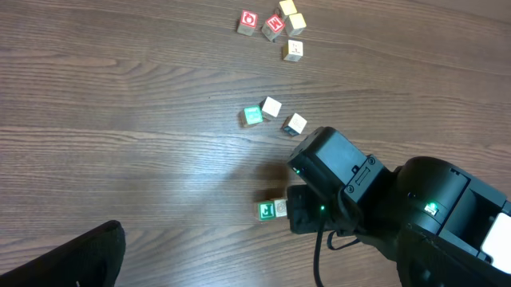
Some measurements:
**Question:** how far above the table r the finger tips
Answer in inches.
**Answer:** 14.5

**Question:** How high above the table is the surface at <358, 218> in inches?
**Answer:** 9.8

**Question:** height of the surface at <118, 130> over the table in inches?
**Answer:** 0.0

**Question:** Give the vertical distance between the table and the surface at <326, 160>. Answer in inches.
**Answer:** 9.8

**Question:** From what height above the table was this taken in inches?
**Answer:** 18.2

